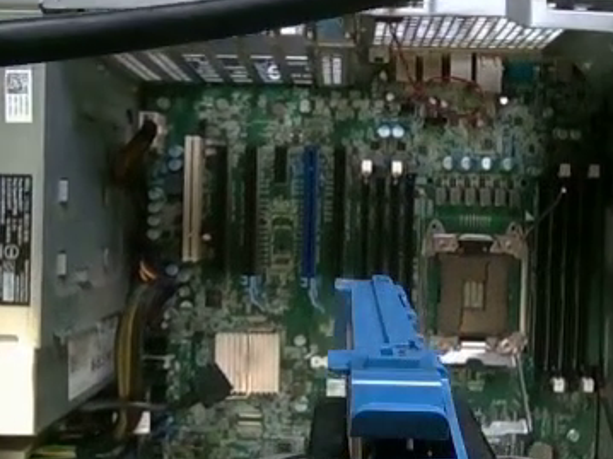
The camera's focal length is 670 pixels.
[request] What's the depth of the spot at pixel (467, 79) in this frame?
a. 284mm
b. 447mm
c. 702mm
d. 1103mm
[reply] b.
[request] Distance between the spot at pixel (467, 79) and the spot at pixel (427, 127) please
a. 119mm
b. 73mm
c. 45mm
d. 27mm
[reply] c.
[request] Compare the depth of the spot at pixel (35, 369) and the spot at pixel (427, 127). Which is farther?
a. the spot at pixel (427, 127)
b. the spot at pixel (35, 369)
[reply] a.
